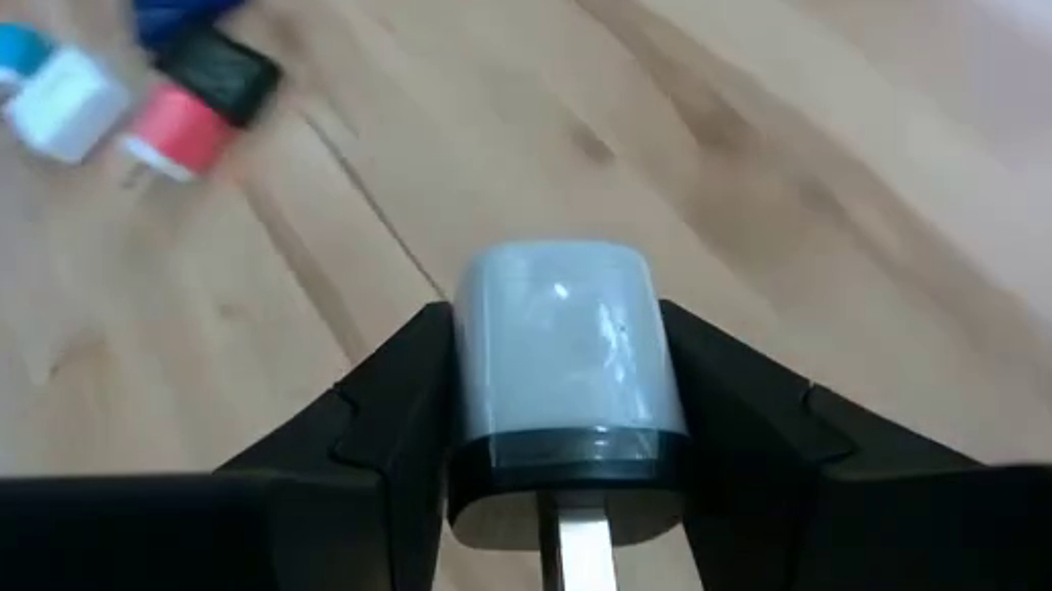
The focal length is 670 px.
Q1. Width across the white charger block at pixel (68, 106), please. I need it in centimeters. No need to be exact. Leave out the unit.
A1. 5

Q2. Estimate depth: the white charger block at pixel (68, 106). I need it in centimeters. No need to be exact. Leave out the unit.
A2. 31

